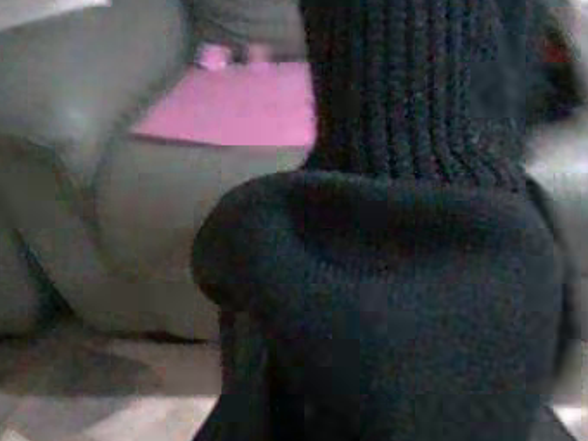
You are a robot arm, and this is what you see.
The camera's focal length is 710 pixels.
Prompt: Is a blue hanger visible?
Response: No.

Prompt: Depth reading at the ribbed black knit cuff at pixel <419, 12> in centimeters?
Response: 6.4

